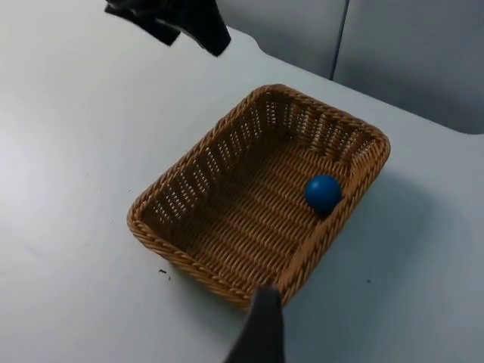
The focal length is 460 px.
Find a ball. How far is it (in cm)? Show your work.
Position in the image: (323, 193)
Endpoints: (310, 206), (336, 180)
Size in the image = √((336 − 310)² + (206 − 180)²) = 37 px
Actual size ≈ 4.3 cm
Distance = focal length × actual size ÷ size in the image = 460 × 4.3 ÷ 37 = 53.5 cm
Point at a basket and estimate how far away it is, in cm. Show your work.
Position in the image: (189, 189)
Endpoints: (196, 144), (335, 237)
Size in the image = √((335 − 196)² + (237 − 144)²) = 167 px
Actual size ≈ 19.2 cm
Distance = focal length × actual size ÷ size in the image = 460 × 19.2 ÷ 167 = 52.9 cm
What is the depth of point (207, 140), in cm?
54.4
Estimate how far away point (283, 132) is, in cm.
63.3
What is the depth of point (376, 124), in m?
0.674
